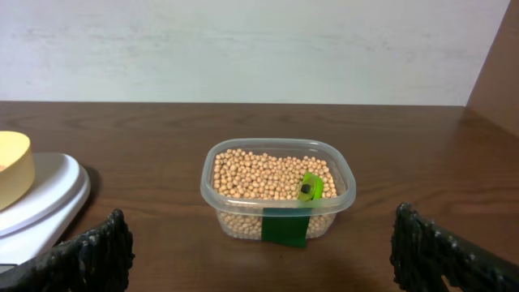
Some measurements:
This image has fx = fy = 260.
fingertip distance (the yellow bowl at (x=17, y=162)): 30 cm
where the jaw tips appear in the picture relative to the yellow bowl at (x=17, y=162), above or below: below
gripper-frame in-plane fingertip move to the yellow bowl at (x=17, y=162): 24 cm to the left; 6 cm down
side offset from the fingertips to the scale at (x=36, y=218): 23 cm to the left
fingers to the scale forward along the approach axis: 14 cm
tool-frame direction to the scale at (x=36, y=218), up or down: down
